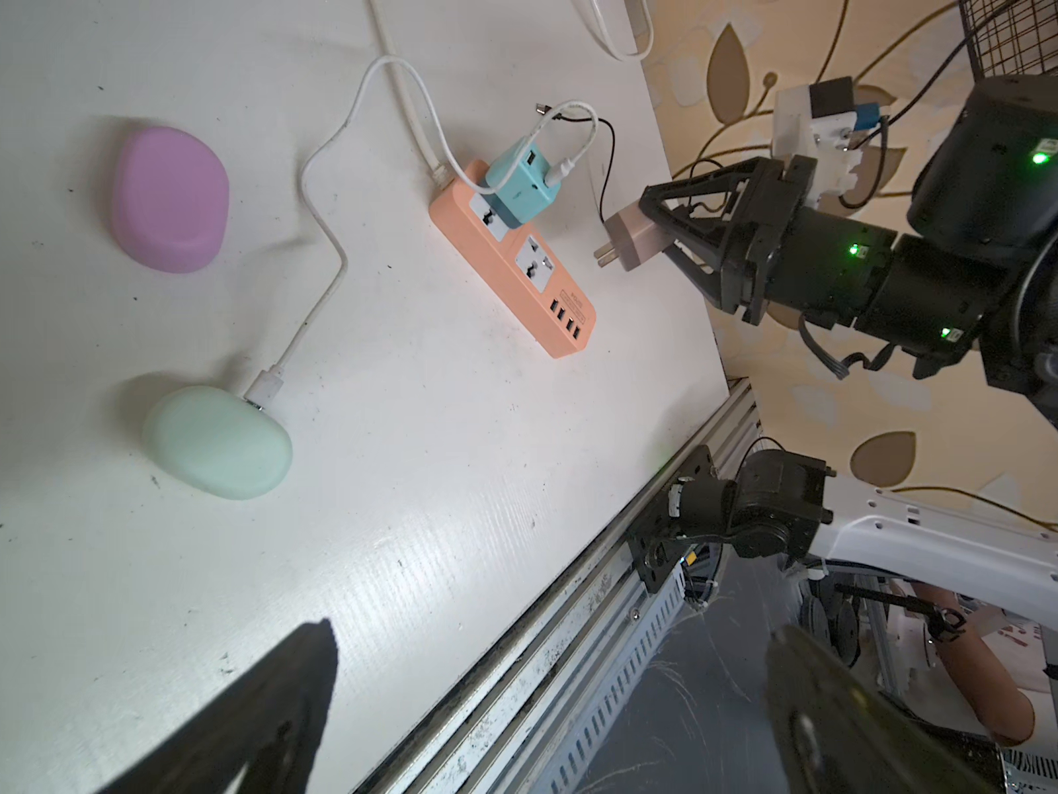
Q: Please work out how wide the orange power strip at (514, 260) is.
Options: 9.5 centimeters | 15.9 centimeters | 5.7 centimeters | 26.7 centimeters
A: 5.7 centimeters
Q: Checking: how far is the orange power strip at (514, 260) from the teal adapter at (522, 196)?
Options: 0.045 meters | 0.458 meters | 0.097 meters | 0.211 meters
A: 0.045 meters
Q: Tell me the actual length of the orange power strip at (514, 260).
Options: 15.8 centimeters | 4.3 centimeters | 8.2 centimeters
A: 15.8 centimeters
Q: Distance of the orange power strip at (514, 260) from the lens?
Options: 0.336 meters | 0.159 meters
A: 0.336 meters
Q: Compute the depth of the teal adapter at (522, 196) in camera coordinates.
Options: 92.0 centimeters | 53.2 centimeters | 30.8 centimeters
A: 30.8 centimeters
